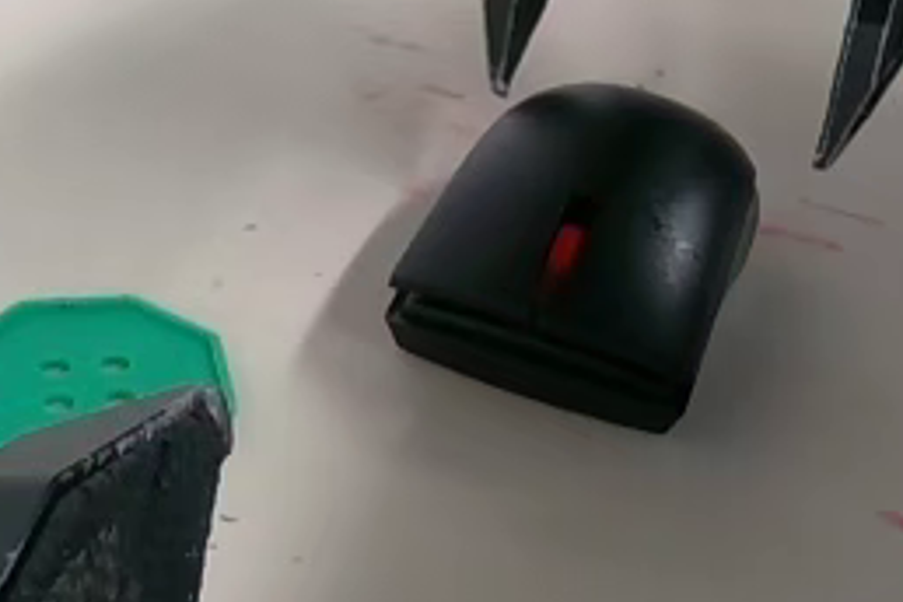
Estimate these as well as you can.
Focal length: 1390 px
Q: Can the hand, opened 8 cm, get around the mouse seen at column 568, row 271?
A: Yes
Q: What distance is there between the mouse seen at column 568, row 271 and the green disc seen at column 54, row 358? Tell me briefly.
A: About 8.9 cm, straight-line.
